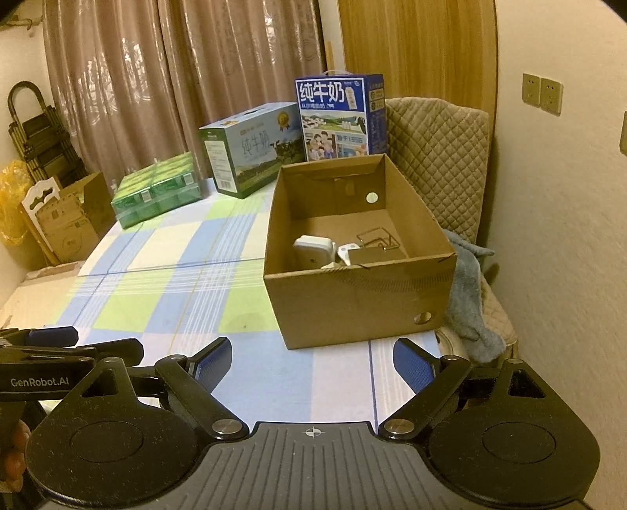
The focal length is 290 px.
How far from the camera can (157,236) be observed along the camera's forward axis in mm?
677

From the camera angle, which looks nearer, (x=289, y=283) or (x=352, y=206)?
(x=289, y=283)

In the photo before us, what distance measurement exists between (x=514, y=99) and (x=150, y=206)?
112.2cm

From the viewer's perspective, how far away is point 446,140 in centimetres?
75.2

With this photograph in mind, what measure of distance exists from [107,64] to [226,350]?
205.3 cm

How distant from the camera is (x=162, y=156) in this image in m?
1.617

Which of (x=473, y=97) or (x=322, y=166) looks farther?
(x=473, y=97)

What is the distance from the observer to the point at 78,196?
40.51 inches

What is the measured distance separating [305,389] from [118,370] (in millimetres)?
294

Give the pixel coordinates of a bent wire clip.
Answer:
(378, 239)

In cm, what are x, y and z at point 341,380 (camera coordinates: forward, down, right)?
(34.2, 13.3, 3.5)

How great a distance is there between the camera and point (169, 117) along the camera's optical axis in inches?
57.54

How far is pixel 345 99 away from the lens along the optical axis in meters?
0.628

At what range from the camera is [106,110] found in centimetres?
133.6

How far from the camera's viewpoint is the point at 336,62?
879mm

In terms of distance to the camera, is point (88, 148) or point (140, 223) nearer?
point (140, 223)

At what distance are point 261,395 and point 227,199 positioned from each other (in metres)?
0.577

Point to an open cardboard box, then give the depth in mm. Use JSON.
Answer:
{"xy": [353, 302], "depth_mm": 329}

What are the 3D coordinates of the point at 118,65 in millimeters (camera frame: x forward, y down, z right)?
(1159, -1261, -1185)
